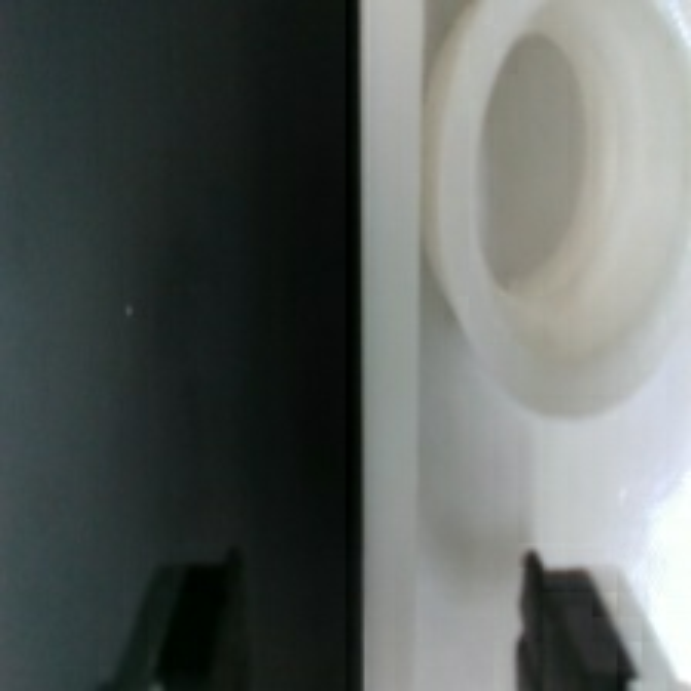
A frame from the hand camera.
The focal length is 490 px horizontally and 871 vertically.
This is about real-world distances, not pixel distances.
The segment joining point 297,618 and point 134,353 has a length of 5 centimeters.
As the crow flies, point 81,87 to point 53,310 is 3 centimeters.
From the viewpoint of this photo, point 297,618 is 12 centimeters away.
